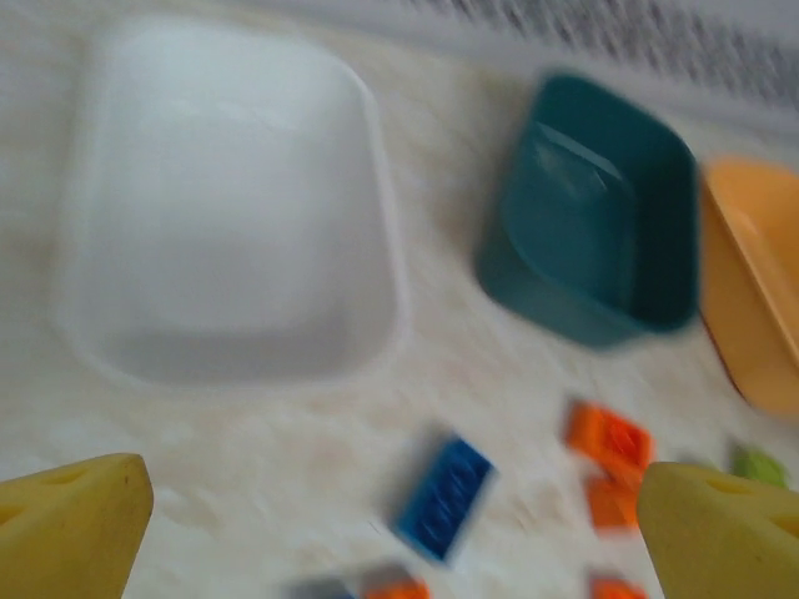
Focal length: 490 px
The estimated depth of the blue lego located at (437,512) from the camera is 10.5 inches.
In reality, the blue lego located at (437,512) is 1.2 inches wide.
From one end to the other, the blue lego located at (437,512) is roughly 2.6 inches.
